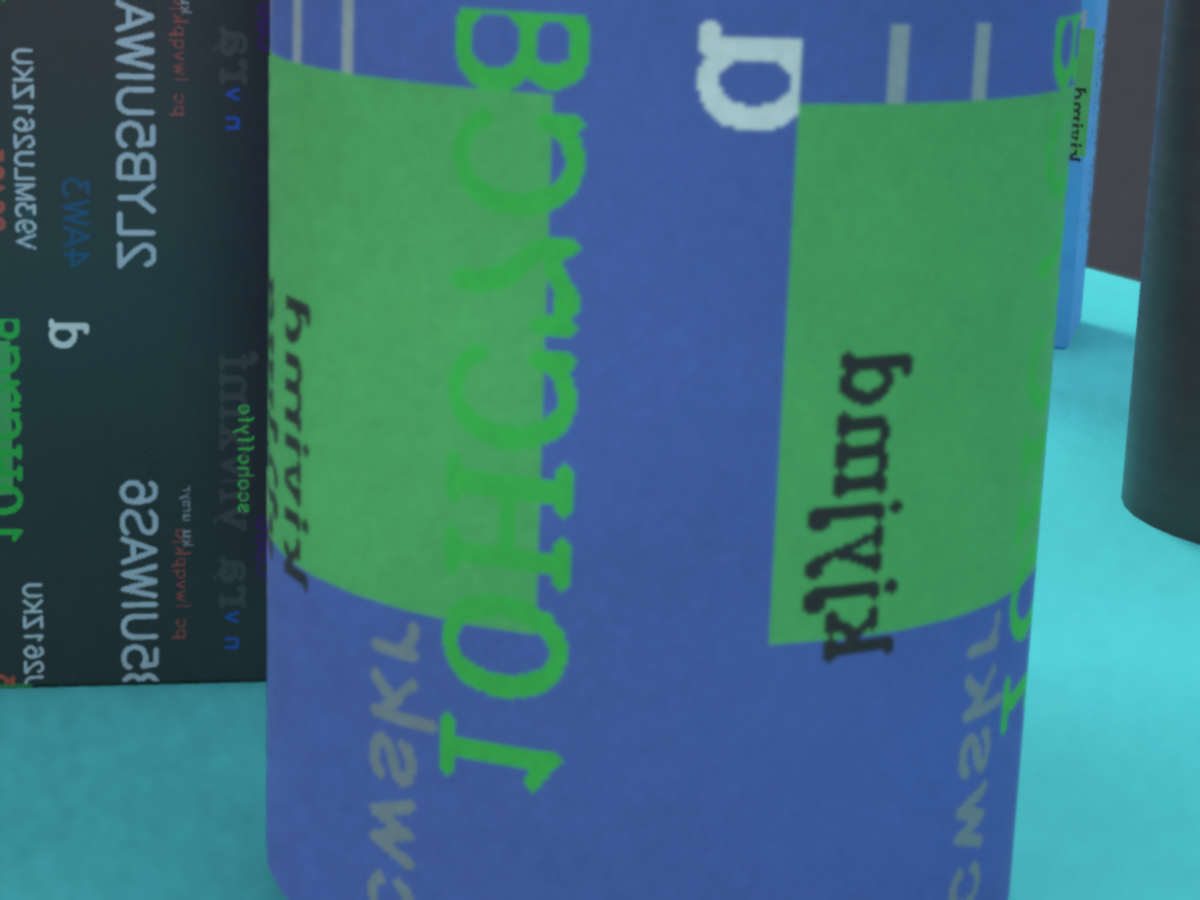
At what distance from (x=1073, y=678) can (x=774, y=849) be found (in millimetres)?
120

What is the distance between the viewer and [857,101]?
0.20 m

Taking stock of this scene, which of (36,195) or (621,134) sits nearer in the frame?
(621,134)

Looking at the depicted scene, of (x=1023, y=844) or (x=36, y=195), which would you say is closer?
(x=1023, y=844)

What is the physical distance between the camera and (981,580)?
0.718ft

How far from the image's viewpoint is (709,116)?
0.642 feet

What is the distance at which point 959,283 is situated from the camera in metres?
0.21

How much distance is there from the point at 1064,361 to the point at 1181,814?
252 mm

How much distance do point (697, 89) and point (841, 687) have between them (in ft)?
0.17

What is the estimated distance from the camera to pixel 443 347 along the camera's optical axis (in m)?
0.21

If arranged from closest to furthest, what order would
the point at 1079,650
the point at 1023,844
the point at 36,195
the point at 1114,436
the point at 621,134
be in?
the point at 621,134, the point at 1023,844, the point at 36,195, the point at 1079,650, the point at 1114,436

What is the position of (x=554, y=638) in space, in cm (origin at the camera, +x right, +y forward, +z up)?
(-0.4, 20.7, -1.6)

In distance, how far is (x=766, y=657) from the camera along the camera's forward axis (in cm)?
20.8

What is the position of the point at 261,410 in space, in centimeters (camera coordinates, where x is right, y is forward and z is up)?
(-4.1, 30.1, 0.5)

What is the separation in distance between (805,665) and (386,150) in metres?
0.06

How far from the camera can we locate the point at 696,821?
0.21 meters

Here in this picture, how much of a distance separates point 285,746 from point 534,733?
0.03 m

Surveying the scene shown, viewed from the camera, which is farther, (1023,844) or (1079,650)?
(1079,650)

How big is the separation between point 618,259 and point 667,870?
0.171 ft

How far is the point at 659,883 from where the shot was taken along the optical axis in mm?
211

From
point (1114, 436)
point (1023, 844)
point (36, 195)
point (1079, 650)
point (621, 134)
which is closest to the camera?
point (621, 134)

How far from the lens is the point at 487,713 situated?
0.691ft

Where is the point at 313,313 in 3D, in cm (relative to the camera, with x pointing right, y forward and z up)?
(-2.5, 21.6, 1.2)
